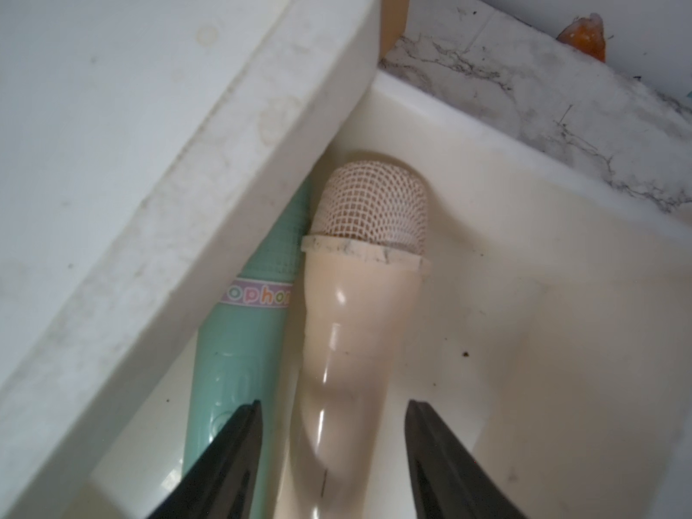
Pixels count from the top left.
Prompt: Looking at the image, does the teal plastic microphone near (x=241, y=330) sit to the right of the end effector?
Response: no

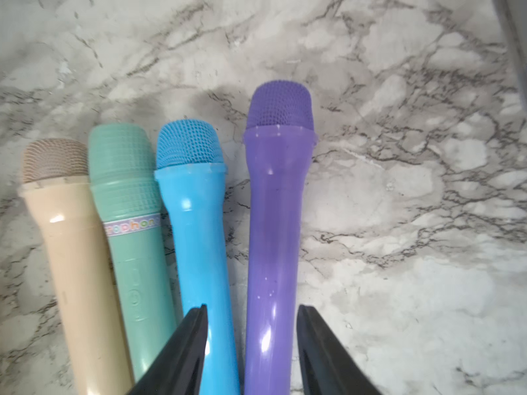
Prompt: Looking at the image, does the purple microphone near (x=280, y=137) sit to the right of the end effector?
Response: yes

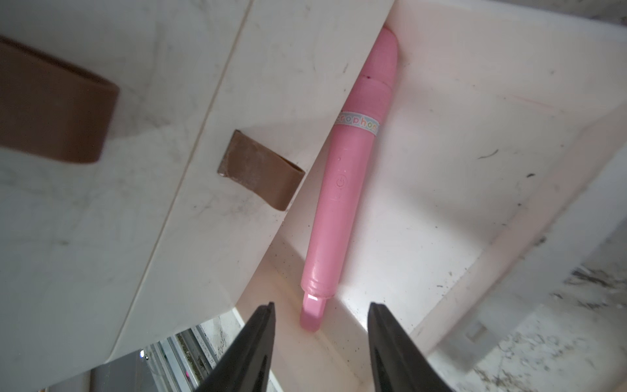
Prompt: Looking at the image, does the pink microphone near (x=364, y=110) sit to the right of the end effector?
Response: yes

